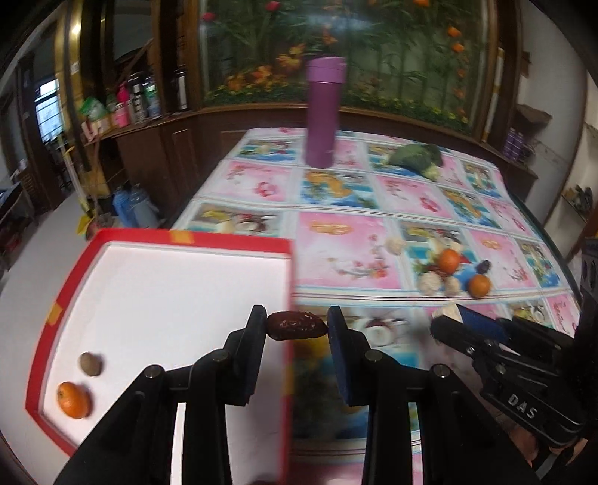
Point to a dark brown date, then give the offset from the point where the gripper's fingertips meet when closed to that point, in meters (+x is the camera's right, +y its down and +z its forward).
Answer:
(296, 325), offset (0.000, 0.002, -0.019)

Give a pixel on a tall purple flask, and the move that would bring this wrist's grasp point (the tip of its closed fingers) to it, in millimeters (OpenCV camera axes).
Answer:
[324,112], offset (49, -281, 220)

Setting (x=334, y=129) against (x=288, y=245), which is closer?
(x=288, y=245)

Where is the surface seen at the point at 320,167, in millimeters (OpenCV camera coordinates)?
(46, -165, 428)

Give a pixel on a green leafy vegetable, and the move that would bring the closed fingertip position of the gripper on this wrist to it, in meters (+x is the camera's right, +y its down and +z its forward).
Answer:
(417, 159), offset (0.263, -0.238, 0.294)

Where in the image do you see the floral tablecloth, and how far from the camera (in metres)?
[336, 254], 0.267 metres

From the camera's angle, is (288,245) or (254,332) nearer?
(254,332)

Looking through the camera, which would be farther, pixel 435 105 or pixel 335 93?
pixel 435 105

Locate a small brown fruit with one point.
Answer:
[91, 364]

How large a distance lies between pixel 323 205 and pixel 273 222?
0.083 m

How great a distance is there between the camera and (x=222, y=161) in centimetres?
41.5

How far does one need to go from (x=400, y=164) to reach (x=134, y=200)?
4.898 feet

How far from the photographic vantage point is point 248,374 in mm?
74

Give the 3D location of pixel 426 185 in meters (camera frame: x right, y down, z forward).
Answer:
(0.268, -0.137, 0.408)

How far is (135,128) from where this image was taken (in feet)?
3.273

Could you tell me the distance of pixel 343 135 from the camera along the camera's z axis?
521mm

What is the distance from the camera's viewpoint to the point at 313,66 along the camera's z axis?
29.3 cm

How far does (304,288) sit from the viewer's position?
0.760ft

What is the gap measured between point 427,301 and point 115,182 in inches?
85.87

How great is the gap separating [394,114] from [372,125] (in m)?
0.164

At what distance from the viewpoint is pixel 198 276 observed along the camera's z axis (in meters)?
0.222

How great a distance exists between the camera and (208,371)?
0.218ft
